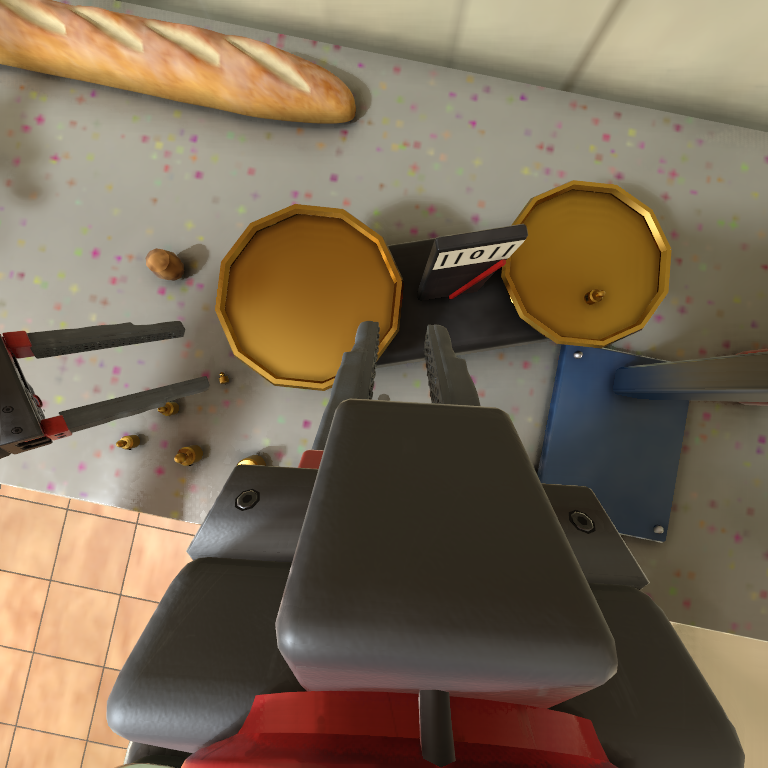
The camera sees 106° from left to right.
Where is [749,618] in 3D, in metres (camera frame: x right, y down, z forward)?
(0.411, 0.264, 0.321)

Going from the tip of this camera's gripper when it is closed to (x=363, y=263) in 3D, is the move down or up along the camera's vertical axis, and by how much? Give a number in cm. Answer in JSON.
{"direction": "up", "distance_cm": 7.4}

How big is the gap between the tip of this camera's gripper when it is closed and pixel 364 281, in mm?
98

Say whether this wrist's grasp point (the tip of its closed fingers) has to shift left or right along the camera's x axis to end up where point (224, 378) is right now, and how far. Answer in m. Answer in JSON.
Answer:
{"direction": "left", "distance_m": 0.188}

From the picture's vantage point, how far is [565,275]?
0.265 meters

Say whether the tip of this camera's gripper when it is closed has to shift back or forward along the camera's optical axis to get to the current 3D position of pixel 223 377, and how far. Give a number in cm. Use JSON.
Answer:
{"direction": "forward", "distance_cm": 15.2}

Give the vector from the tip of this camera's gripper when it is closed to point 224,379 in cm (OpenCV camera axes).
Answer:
(-18.8, 2.3, 15.2)

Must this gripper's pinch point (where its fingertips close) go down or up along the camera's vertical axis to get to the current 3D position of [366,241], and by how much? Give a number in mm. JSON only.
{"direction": "up", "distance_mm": 92}

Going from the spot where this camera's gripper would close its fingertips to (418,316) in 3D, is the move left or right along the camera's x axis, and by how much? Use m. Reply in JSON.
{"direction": "right", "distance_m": 0.023}

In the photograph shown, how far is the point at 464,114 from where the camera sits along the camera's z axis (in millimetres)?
338

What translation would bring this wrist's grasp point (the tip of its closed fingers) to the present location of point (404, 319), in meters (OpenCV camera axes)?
(0.010, -0.035, 0.113)

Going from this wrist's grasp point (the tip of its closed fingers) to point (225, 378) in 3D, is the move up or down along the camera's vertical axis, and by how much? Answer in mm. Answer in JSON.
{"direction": "down", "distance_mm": 22}

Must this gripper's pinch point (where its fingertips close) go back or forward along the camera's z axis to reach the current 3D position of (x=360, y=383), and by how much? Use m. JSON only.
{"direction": "back", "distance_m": 0.056}

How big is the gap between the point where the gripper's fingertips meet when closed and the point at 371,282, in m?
0.096

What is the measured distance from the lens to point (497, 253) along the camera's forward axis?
197 millimetres

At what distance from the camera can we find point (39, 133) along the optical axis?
0.335m

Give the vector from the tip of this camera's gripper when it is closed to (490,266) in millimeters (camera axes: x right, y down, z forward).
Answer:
(71, -63, 53)
